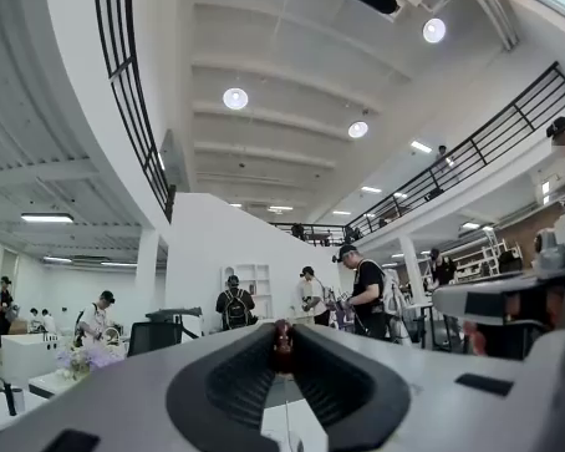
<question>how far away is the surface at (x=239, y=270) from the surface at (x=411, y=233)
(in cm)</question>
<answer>They're about 487.2 cm apart.</answer>
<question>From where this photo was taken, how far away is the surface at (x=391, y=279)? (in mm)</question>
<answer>Roughly 1549 mm from the viewpoint.</answer>
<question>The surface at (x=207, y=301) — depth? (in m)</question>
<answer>Somewhere near 3.501 m.</answer>
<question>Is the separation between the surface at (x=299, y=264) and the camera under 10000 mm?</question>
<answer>yes</answer>
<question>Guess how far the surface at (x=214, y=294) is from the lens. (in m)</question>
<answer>Roughly 3.610 m from the viewpoint.</answer>
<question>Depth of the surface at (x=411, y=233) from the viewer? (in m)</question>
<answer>4.896 m or so.</answer>
